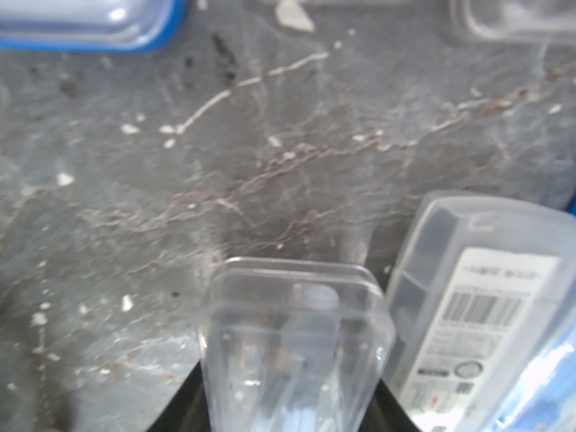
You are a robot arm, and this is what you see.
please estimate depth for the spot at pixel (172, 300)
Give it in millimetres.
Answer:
Looks like 88 mm.
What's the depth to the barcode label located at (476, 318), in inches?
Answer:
About 2.7 in.
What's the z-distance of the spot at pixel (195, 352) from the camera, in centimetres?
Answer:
About 9.8 cm.
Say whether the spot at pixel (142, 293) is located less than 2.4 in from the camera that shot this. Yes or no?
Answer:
No.
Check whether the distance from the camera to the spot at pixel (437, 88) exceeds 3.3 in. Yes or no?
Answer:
No.
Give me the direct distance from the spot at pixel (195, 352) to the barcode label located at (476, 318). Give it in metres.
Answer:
roughly 0.099 m
